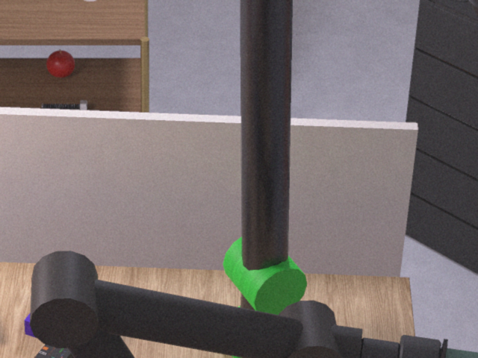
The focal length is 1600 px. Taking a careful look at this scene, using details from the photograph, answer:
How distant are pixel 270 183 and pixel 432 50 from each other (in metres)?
1.58

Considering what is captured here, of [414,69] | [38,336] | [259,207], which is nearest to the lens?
[38,336]

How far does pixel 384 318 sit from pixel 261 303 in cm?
26.9

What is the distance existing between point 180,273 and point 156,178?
0.679ft

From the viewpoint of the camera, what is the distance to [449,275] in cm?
398.7

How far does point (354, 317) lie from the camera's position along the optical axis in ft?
8.34

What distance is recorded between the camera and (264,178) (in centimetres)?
224.9

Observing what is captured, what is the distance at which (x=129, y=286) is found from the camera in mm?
2100

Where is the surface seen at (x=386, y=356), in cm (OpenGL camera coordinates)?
(20.3, -24.4, -220.2)

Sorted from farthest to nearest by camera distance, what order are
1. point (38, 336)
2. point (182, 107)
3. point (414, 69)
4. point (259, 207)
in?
point (182, 107), point (414, 69), point (259, 207), point (38, 336)

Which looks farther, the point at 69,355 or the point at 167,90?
the point at 167,90

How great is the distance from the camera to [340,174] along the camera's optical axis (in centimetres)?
273.1

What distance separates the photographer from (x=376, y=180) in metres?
2.74

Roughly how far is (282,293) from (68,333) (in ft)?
1.44

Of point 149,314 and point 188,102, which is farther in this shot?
point 188,102

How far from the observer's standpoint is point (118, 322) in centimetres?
207.0

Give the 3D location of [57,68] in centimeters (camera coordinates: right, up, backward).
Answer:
(-42.1, 25.6, -371.8)

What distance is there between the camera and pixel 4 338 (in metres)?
2.48

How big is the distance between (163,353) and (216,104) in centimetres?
214.8

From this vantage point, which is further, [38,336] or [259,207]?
[259,207]

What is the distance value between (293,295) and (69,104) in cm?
137.6

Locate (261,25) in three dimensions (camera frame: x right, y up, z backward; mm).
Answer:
(29, 201, -2092)

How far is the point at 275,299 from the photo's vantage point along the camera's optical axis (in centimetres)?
237.4
